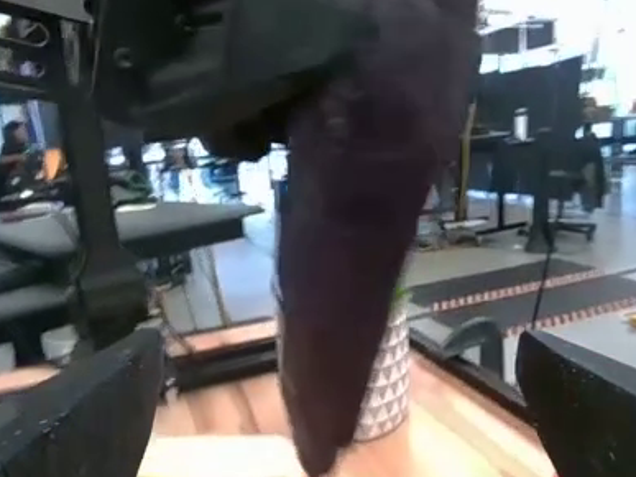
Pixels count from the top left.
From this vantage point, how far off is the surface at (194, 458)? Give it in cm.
Roughly 43.1 cm from the viewpoint.

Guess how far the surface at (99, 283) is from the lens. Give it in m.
Somewhere near 0.562 m.

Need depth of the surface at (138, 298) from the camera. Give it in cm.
Roughly 59.2 cm from the viewpoint.

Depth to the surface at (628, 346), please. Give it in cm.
The camera is 257.5 cm from the surface at (628, 346).

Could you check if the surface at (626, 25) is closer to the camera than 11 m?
yes

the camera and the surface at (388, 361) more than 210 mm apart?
yes

